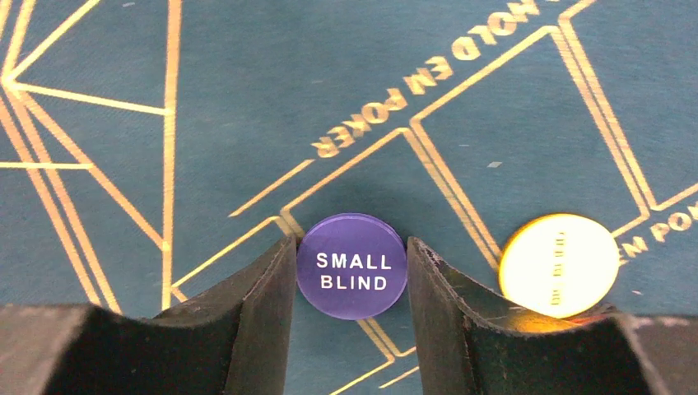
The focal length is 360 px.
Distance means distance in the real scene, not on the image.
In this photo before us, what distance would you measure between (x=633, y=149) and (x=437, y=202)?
7.9 cm

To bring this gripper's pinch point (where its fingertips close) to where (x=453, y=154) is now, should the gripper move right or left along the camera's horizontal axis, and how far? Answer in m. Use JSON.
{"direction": "right", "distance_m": 0.040}

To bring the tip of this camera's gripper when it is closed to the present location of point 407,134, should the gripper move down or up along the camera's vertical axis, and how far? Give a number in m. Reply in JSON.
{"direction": "up", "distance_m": 0.052}

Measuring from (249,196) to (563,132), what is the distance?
0.126 metres

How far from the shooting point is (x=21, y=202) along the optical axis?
14.6cm

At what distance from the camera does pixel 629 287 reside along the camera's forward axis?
0.156m

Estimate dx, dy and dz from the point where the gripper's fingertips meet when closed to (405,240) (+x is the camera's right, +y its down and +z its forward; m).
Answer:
(0.023, -0.010, 0.002)

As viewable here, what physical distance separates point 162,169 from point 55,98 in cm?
4.6

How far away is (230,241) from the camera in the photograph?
0.151 metres

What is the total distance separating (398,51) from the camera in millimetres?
129

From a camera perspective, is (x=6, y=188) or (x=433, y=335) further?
(x=6, y=188)

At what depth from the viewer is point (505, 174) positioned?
142 mm

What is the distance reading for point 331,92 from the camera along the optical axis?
0.437ft

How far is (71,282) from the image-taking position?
0.515 feet

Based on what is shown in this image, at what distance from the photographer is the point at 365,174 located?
14.2 cm

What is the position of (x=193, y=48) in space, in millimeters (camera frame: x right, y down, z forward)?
(-59, -56, 129)

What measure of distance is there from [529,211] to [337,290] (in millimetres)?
85

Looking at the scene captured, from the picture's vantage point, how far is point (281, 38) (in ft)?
0.419

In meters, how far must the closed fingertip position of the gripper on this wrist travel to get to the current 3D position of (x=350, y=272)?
0.006

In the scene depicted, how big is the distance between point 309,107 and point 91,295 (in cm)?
13.0

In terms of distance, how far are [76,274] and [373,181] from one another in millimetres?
137

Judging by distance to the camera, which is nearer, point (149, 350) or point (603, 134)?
point (149, 350)

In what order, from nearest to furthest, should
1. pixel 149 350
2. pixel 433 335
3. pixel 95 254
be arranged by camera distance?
pixel 149 350 < pixel 433 335 < pixel 95 254

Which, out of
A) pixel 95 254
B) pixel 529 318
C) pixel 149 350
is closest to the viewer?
pixel 149 350

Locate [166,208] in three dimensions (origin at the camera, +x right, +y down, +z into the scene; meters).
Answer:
(-0.078, 0.003, 0.147)

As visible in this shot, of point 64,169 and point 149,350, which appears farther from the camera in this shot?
point 64,169

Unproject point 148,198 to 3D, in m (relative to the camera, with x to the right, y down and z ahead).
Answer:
(-0.085, -0.001, 0.146)
